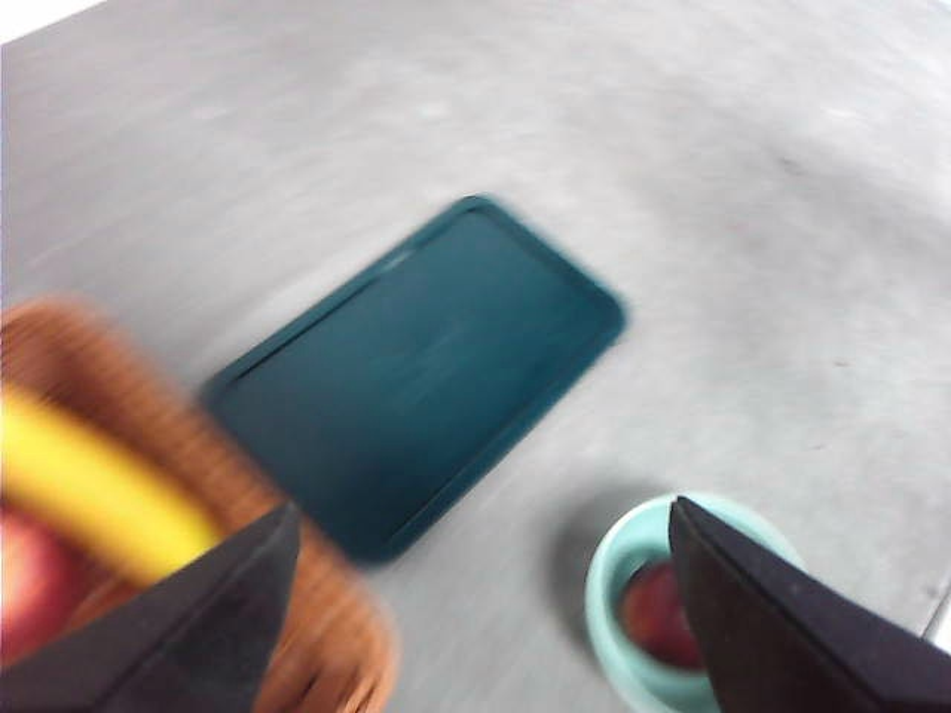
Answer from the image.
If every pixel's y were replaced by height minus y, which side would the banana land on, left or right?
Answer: left
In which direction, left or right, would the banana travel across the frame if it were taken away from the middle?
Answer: left
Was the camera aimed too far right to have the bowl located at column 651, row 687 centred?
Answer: no
